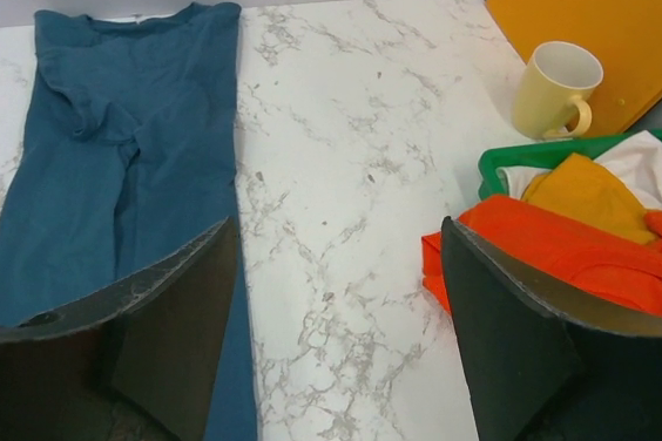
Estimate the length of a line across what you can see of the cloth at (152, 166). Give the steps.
Physical size ≈ 23.0 cm
Endpoints: (20, 164), (234, 168)
Apparent size = √((234 − 20)² + (168 − 164)²) = 214 px
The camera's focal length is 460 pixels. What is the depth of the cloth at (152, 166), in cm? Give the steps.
Distance from the camera = focal length × physical size ÷ apparent size = 460 × 23.0 ÷ 214 = 49.4 cm
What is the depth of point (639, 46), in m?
0.51
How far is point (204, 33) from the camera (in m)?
0.61
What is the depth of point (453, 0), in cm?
75.4
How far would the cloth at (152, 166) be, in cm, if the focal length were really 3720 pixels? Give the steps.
Distance from the camera = focal length × physical size ÷ apparent size = 3720 × 23.0 ÷ 214 = 399.8 cm
